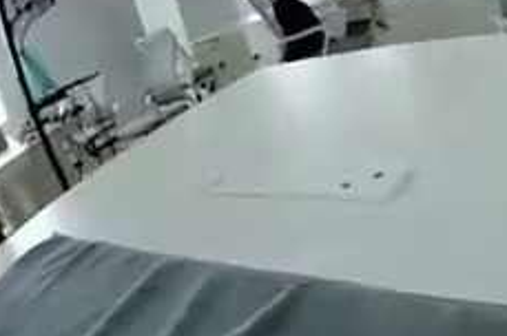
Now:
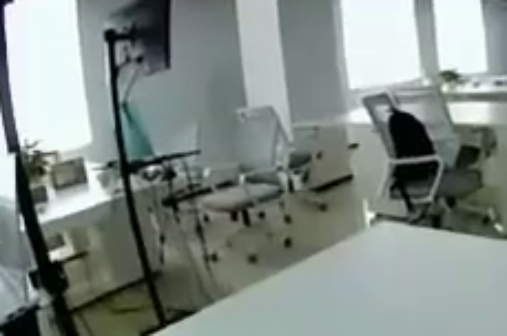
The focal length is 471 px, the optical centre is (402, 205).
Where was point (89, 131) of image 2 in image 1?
[3, 109]
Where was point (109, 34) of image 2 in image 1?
out of view
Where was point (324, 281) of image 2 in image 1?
[197, 117]
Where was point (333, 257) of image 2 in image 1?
[207, 101]
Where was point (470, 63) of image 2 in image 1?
out of view
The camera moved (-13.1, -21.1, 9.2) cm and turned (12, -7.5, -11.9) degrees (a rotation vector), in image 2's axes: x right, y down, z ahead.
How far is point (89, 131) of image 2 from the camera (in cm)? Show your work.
Same point in image 1: (3, 109)
Lens distortion: too large to triangulate
Depth ≈ 383.3 cm
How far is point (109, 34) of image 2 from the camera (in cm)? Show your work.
Same point in image 1: out of view, so can't triangulate
Depth ≈ 156.9 cm
